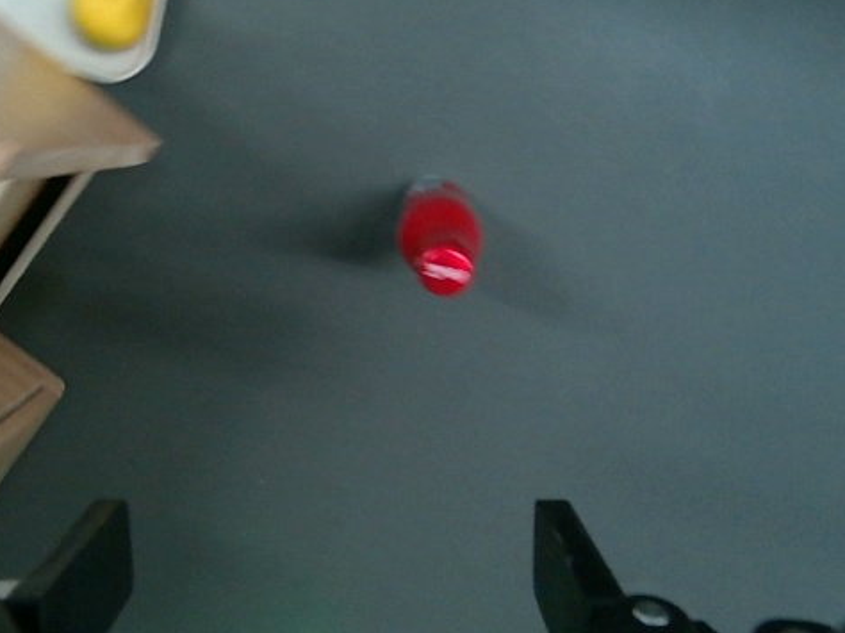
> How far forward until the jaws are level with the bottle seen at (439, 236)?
Depth-wise, along the approach, the bottle seen at (439, 236) lies in front of the fingers by 23.5 centimetres.
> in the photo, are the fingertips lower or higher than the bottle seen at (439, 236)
In the photo, the fingertips appear lower than the bottle seen at (439, 236).
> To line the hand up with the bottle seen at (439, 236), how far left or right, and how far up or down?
To center the bottle seen at (439, 236) on the tool axis, the gripper moves 4.8 centimetres to the right and 4.6 centimetres up.
